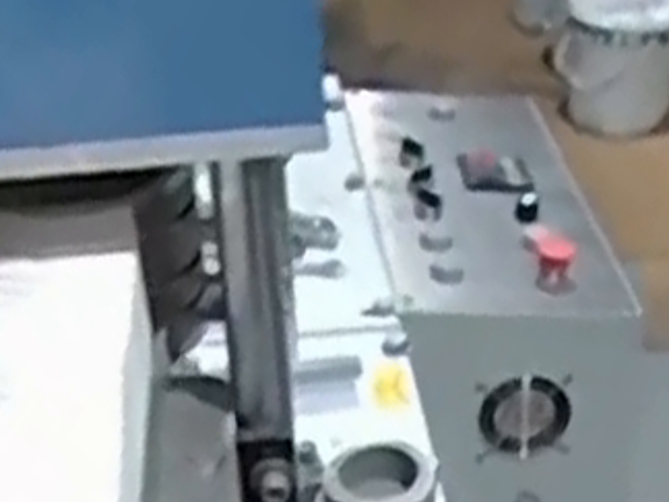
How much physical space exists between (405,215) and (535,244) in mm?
134

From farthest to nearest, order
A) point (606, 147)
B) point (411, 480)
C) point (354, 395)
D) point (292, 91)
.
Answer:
point (606, 147), point (354, 395), point (411, 480), point (292, 91)

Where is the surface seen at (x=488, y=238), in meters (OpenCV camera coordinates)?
(0.147, -0.012, 1.384)

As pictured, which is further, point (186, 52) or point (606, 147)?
point (606, 147)

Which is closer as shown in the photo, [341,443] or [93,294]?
[93,294]

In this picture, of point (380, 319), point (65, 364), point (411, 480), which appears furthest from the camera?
point (380, 319)

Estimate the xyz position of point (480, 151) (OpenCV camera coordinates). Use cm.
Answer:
(15.4, -10.5, 153.3)

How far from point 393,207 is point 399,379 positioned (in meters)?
0.313

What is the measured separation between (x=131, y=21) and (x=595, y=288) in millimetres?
606

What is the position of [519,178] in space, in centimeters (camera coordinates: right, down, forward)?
(19.2, -7.5, 150.0)

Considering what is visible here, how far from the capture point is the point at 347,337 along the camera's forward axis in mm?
1198

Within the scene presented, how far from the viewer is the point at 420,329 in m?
1.321

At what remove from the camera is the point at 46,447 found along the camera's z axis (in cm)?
69.5

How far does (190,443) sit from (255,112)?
19.8 centimetres

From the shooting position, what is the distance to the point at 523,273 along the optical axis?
1.329 meters

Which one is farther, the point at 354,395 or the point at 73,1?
the point at 354,395

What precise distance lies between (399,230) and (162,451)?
0.591 m

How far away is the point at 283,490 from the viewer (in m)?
0.882

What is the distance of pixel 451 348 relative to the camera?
132.5 cm

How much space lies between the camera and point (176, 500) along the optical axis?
79.3cm

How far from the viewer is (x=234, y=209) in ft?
2.709

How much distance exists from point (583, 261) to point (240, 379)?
0.511 meters

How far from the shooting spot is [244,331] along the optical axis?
2.943 feet
